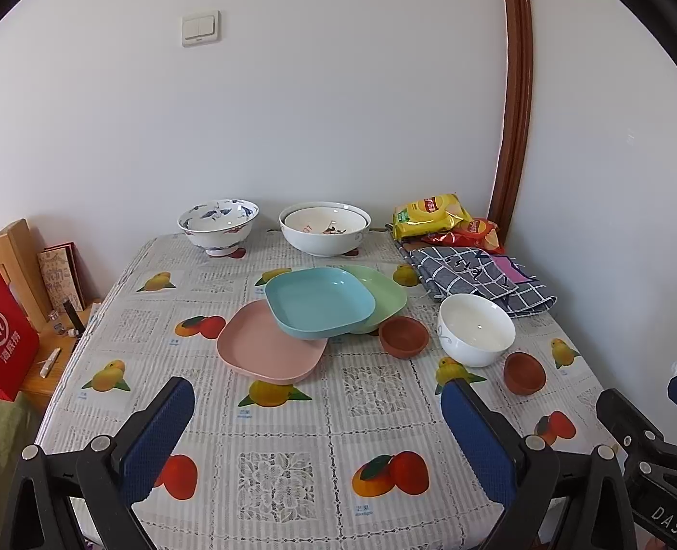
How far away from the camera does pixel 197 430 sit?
27.4 centimetres

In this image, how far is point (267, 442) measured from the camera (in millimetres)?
276

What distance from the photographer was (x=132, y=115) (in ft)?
1.70

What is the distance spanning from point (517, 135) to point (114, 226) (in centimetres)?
114.1

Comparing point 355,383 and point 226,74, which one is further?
point 226,74

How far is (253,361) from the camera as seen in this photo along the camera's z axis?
1.198 ft

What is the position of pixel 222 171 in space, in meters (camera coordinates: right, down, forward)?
(-0.273, -0.254, 0.645)

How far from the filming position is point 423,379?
0.37 m

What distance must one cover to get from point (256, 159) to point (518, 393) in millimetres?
694

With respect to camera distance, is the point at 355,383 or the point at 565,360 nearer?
the point at 355,383

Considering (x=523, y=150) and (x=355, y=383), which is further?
(x=523, y=150)

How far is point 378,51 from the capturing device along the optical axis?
0.55 metres

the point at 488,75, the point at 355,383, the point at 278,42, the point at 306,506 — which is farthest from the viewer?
the point at 488,75

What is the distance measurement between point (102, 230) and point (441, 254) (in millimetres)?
877

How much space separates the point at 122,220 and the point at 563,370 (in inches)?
41.20

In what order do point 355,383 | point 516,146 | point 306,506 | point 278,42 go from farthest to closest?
point 516,146
point 278,42
point 355,383
point 306,506

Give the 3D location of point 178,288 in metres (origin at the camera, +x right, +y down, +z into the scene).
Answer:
(-0.296, 0.022, 0.493)

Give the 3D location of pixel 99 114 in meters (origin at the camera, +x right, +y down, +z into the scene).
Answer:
(-0.590, -0.429, 0.484)

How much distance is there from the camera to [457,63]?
0.57m

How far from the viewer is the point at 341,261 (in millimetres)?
601

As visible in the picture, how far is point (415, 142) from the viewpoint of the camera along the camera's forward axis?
2.246 ft

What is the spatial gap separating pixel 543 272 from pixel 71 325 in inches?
50.35

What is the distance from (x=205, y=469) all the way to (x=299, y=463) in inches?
3.96
